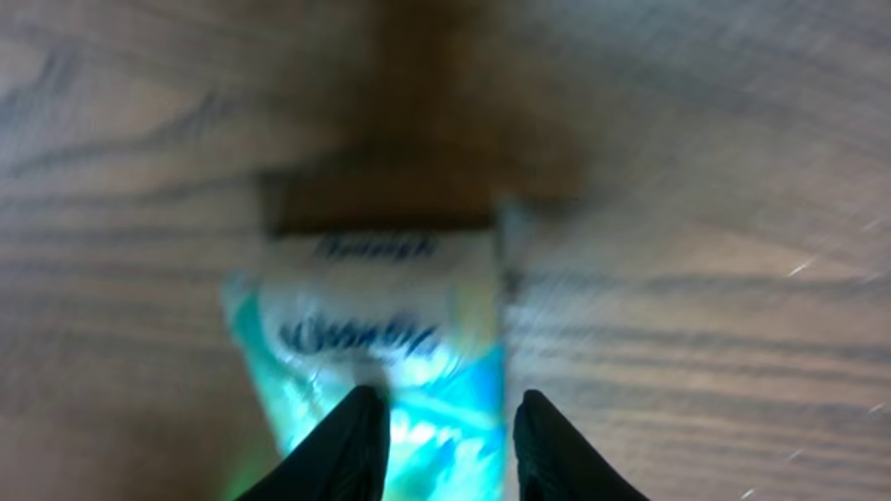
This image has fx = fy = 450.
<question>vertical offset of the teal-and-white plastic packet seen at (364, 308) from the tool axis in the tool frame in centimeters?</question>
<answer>A correction of 2.4 cm up.</answer>
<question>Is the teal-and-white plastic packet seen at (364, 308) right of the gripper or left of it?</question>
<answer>Pretty sure it's left.</answer>
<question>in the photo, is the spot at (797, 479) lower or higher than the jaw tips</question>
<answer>The spot at (797, 479) is lower in the photo.</answer>
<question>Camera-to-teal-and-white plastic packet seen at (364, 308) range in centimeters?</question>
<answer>About 8.7 cm from the camera.</answer>
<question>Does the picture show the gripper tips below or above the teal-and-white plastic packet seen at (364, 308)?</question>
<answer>In the picture, the gripper tips are below the teal-and-white plastic packet seen at (364, 308).</answer>
